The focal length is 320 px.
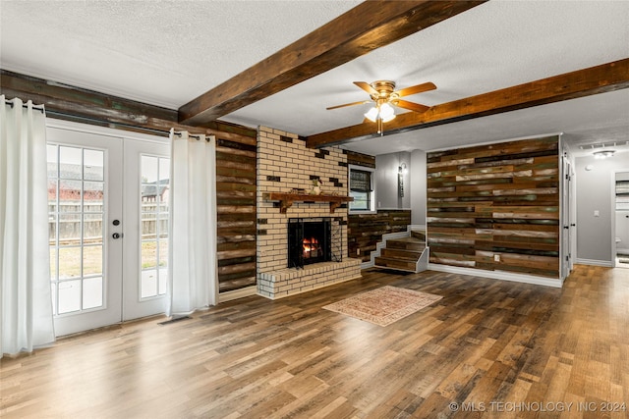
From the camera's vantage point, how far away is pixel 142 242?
3.83 meters

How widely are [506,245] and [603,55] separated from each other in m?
3.92

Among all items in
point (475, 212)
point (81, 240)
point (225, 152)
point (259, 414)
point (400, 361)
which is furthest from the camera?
point (475, 212)

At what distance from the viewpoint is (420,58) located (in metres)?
2.67

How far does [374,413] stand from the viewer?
2.03m

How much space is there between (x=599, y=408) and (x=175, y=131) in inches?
185

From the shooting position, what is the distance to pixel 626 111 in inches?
158

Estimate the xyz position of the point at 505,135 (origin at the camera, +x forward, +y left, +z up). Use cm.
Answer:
(548, -331, 128)

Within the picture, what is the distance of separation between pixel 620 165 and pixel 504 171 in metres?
3.39

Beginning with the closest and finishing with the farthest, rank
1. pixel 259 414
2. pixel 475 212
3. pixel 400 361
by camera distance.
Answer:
pixel 259 414 < pixel 400 361 < pixel 475 212

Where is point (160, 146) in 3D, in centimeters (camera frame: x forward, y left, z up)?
(393, 191, 78)

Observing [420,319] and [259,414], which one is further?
[420,319]

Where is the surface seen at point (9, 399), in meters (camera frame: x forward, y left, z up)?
(2.17, 2.09, -1.31)

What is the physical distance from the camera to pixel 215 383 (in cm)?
237

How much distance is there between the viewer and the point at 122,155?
363 centimetres

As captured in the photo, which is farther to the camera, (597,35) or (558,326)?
(558,326)

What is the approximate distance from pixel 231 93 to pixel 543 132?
5.07 metres

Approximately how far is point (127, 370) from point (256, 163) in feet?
10.3

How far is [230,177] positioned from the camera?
14.9 ft

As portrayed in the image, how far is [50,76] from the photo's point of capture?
3.05 m

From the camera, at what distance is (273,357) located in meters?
2.77

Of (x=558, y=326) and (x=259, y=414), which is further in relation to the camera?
(x=558, y=326)

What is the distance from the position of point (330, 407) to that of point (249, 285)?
290 cm
